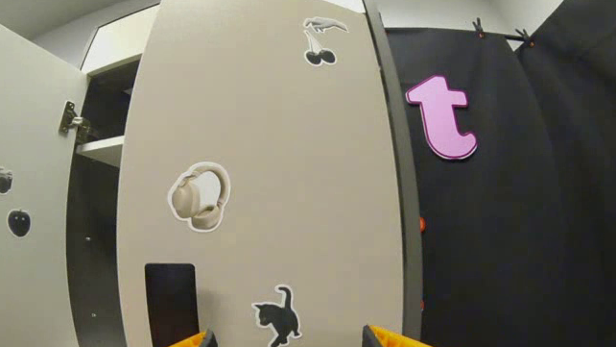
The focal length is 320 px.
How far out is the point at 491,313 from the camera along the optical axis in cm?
61.4

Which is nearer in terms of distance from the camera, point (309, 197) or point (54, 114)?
point (309, 197)

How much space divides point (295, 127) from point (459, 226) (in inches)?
25.31

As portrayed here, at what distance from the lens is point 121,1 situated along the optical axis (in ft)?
5.381

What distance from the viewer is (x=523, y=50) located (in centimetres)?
76.9

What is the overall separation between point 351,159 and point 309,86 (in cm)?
8.6

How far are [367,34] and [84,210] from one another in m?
0.553

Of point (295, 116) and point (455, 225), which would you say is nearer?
point (295, 116)

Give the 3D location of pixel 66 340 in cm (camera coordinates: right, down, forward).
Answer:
(-38.6, 30.5, 30.5)

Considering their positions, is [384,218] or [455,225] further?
[455,225]

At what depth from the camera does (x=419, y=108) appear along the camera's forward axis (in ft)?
2.716

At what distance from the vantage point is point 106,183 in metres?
0.504

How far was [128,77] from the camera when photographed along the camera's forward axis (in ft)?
1.567

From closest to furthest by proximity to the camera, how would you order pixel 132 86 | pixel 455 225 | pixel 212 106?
pixel 212 106 < pixel 132 86 < pixel 455 225

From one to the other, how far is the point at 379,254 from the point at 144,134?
0.228 metres

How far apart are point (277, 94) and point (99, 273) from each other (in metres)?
0.502

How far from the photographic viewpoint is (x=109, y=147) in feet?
1.371

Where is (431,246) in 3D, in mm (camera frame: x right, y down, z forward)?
(322, 209, 728)

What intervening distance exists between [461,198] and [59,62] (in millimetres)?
947

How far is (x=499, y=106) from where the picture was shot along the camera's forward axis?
29.76 inches

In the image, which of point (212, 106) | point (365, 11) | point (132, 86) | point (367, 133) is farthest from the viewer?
point (132, 86)

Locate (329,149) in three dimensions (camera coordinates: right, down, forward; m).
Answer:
(0.019, -0.024, 0.271)

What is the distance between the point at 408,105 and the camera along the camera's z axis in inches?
33.08
